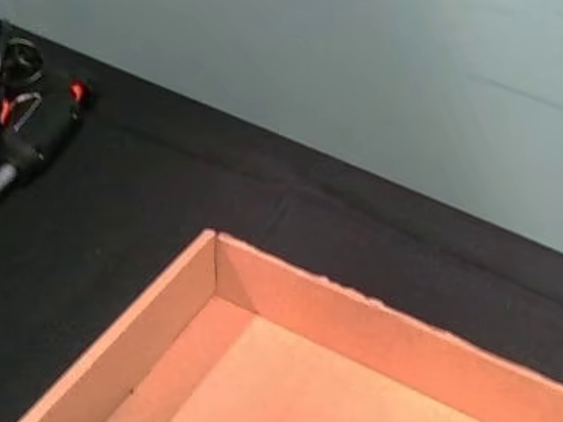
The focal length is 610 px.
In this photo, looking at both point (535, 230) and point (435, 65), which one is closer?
point (435, 65)

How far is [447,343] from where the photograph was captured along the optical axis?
0.24 meters

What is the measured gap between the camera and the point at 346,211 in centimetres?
35.4

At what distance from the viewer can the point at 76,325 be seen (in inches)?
10.88

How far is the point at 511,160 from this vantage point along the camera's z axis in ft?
2.07

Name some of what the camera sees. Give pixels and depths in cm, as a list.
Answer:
- box [152,366]: 26.0 cm

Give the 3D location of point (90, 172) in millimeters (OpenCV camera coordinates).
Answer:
(-110, -21, 357)

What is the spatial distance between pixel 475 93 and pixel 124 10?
17.76 inches

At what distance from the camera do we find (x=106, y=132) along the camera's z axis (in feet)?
1.27

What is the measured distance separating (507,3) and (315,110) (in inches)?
9.66

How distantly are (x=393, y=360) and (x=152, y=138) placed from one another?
0.21 meters

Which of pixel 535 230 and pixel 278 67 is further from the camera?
pixel 278 67

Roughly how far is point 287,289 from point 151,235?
0.09 metres

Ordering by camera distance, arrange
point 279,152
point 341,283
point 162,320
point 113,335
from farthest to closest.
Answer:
point 279,152, point 341,283, point 162,320, point 113,335

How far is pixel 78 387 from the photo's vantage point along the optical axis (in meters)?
0.21

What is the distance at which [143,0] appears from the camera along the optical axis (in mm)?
774

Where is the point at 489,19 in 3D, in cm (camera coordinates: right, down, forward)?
(18.9, -17.3, 56.8)

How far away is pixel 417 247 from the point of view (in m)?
0.34
